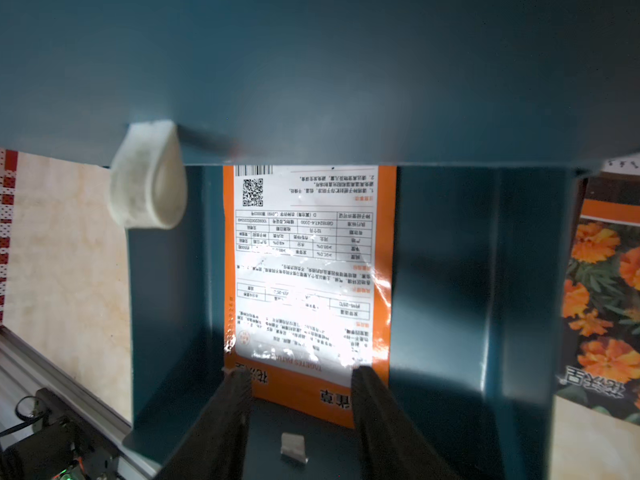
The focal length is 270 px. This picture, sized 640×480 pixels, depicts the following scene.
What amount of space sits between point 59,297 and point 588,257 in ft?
2.070

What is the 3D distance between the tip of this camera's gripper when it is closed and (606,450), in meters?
0.221

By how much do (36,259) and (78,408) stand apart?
25.4 centimetres

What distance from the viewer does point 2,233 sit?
0.466 metres

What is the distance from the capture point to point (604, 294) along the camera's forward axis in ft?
0.592

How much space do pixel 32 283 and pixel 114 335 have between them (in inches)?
9.66

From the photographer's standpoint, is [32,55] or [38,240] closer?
[32,55]

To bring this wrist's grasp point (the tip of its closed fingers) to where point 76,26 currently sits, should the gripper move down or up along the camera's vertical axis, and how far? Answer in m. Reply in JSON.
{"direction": "up", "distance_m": 0.081}

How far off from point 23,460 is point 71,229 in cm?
28.5

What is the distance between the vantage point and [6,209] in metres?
0.465

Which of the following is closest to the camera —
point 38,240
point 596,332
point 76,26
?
point 76,26

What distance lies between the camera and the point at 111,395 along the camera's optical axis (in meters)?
0.350

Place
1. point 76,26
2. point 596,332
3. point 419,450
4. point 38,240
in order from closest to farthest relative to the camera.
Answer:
point 76,26 → point 419,450 → point 596,332 → point 38,240

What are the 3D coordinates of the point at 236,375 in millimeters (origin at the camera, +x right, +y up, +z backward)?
(-27, -40, -83)

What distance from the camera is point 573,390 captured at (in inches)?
7.24

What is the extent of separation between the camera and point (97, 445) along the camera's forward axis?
0.340m

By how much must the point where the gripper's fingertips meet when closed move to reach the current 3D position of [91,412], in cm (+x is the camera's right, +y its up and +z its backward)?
(-31.6, -17.8, -25.9)

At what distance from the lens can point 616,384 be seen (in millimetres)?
177

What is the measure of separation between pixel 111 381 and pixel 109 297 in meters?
0.108

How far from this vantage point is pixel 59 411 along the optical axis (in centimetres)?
36.9

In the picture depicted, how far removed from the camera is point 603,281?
0.593 ft

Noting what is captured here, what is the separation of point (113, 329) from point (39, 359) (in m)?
0.214

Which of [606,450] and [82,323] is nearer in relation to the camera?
[606,450]

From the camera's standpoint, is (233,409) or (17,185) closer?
(233,409)

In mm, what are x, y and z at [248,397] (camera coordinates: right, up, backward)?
(-26, -51, -93)

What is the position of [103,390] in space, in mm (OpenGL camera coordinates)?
(-309, -199, -357)

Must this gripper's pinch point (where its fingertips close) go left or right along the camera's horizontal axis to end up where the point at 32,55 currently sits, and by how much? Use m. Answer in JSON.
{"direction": "left", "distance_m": 0.044}
